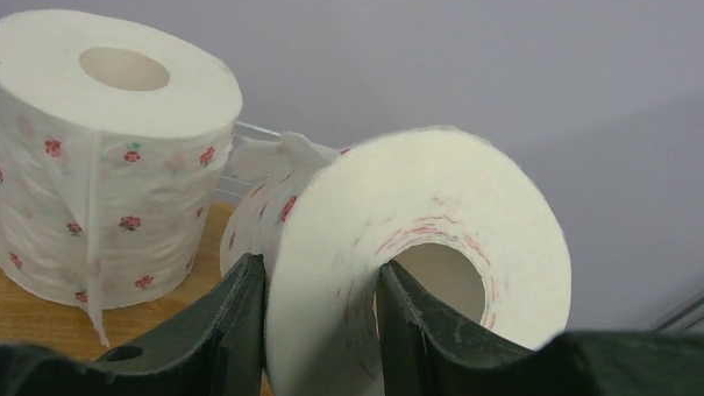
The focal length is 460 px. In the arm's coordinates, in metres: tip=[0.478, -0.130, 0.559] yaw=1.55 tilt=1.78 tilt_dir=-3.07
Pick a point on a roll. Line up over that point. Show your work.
Roll: pixel (428, 198)
Where the gripper would land: (322, 265)
Offset right in the image ≈ 0.018 m
Offset up in the image ≈ -0.001 m
Image right, in the arm's axes = (cos(yaw), sin(yaw)) = (cos(1.55), sin(1.55)) = (0.021, 1.000)
Image up, in the arm's axes = (-sin(yaw), cos(yaw)) = (-1.000, 0.021)
Move = offset right * image right + offset up * image up = 0.018 * (0.021, 1.000) + (-0.001) * (-1.000, 0.021) = (0.001, 0.018) m
Target = tip + move = (0.478, -0.130) + (0.001, 0.018) = (0.479, -0.112) m
Length of the move = sqrt(0.001^2 + 0.018^2) = 0.018 m
Lined up to begin with (within 0.02 m)? 0.018 < 0.02, so yes
